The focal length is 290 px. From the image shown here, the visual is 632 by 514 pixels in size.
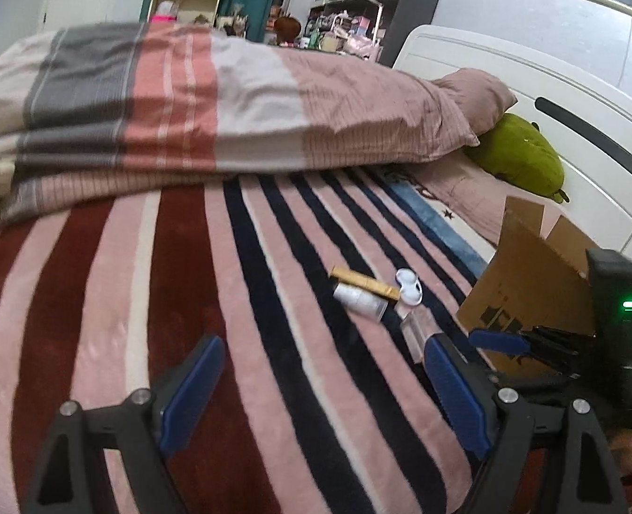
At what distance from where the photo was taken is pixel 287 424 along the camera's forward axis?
7.89 inches

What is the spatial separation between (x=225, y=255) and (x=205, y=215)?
9.4cm

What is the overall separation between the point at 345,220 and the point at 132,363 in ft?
1.237

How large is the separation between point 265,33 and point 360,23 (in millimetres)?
1032

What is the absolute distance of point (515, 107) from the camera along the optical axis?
0.766 m

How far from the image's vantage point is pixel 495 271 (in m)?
0.290

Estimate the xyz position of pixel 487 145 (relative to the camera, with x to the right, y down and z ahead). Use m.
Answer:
(0.505, -0.331, 0.696)

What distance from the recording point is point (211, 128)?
1.367ft

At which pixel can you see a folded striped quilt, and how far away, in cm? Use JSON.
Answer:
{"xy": [209, 100], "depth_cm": 42.1}

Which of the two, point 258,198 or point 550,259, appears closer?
point 550,259

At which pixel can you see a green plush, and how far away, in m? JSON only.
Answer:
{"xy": [521, 156], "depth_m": 0.628}

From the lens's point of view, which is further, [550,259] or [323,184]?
[323,184]

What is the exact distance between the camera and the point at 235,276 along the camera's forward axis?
1.028 ft

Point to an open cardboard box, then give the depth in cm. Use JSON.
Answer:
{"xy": [528, 288], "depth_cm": 24.3}

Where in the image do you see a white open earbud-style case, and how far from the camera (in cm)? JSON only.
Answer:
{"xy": [409, 285], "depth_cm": 36.4}

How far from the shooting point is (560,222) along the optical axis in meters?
0.311

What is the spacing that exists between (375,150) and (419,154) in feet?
0.420

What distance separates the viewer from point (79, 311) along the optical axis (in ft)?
0.696

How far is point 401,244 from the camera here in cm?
45.8

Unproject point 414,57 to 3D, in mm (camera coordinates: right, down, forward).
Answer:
(510, -1052, 1181)

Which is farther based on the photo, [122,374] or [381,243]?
[381,243]

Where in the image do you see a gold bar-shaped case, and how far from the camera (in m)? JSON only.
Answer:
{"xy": [365, 284], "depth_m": 0.335}
